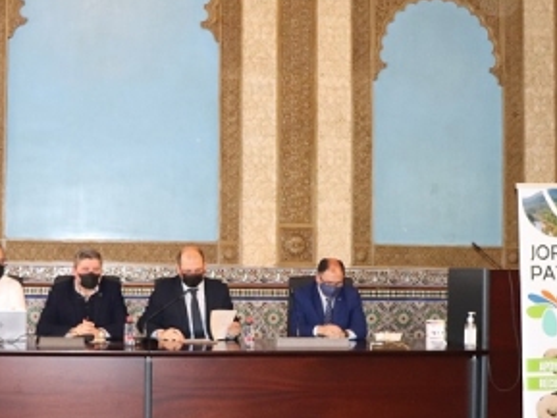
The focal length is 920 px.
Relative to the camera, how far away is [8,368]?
441 cm

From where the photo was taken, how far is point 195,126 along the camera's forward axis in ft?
23.5

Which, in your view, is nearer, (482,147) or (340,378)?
(340,378)

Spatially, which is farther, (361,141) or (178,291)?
(361,141)

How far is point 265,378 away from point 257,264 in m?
2.49

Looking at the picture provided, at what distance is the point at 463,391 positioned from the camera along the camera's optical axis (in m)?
4.98

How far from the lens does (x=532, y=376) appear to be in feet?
15.3

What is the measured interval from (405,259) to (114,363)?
133 inches

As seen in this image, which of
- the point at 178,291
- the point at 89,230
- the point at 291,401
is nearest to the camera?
the point at 291,401

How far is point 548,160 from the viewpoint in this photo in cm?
767

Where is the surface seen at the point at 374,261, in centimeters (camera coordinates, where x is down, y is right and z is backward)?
(41, 74, -729)

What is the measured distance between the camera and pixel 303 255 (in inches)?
283

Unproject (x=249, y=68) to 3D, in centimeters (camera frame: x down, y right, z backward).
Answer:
(-108, -23, -722)

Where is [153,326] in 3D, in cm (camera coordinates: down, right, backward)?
(75, -80, -584)

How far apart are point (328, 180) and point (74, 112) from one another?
202cm

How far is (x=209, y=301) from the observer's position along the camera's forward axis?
5.89 meters

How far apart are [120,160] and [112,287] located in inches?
54.7

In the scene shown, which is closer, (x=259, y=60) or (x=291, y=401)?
(x=291, y=401)

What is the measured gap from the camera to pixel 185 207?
7.07 metres

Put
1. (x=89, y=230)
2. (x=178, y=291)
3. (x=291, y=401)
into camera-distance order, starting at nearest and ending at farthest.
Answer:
(x=291, y=401) < (x=178, y=291) < (x=89, y=230)

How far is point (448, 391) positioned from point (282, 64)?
323 centimetres

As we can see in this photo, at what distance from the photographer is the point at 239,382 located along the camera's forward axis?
4626 mm

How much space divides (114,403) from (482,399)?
6.36 ft
